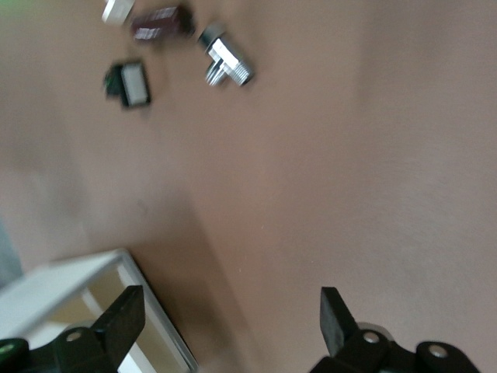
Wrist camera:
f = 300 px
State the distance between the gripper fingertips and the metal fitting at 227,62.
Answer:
21 cm, roughly.
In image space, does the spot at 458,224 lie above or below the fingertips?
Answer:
In the photo, the spot at 458,224 is above the fingertips.
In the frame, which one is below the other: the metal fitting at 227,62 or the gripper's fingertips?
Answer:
In the frame, the gripper's fingertips are below the metal fitting at 227,62.
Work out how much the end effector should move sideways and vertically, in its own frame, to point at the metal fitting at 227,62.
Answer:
Shift 1 cm left and 17 cm up.
